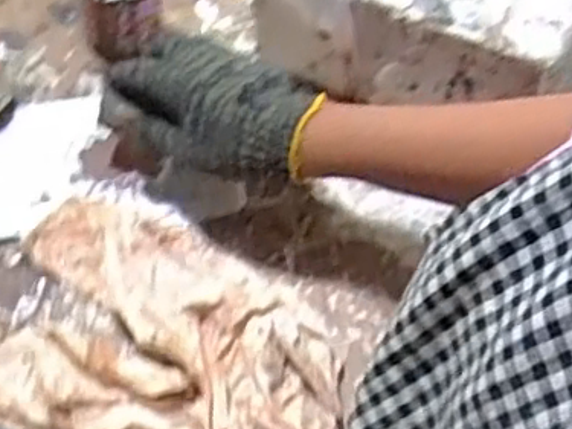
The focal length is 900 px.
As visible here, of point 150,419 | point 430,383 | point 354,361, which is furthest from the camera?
point 354,361

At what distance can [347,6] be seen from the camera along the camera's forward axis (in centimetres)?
66.3

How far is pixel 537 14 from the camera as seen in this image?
66.4 centimetres

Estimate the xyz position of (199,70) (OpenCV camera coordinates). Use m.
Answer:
(-0.060, -0.098, 0.616)

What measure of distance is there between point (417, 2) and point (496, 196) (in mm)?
350

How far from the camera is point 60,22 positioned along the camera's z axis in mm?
798

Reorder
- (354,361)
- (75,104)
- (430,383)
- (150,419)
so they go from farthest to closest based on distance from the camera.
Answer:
(75,104) > (354,361) > (150,419) > (430,383)

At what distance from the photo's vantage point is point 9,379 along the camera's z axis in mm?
592

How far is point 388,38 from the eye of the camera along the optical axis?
687 mm

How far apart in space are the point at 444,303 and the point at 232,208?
355 millimetres

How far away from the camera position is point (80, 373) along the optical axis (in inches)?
23.38

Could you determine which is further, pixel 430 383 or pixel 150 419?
pixel 150 419

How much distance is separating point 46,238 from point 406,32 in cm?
30.6

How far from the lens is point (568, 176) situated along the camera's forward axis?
30.0 centimetres

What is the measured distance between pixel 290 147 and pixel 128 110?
13.9 centimetres

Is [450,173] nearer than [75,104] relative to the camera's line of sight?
Yes

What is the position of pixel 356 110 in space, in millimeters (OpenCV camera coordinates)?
(45, -67, 598)

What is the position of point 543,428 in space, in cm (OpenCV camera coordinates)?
(8.1, 6.7, 29.1)

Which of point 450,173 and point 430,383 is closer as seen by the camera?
point 430,383

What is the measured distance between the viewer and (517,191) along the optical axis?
1.063ft

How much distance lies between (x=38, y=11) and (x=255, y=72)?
296 millimetres

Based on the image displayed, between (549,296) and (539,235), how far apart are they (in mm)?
25

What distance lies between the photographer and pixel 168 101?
25.05 inches
